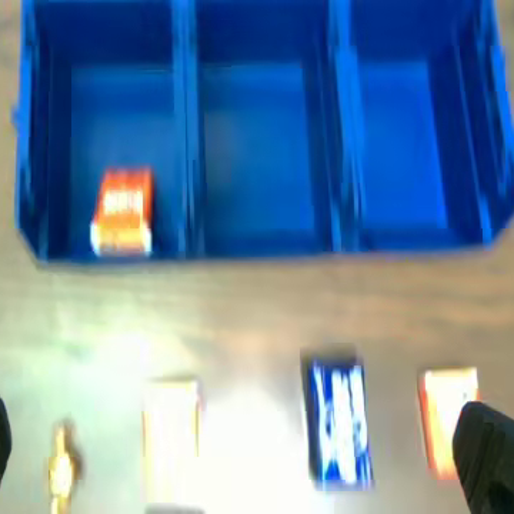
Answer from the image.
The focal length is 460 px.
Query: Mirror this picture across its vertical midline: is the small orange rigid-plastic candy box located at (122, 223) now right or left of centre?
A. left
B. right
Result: B
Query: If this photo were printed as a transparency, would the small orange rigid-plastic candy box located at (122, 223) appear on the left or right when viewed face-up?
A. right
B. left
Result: B
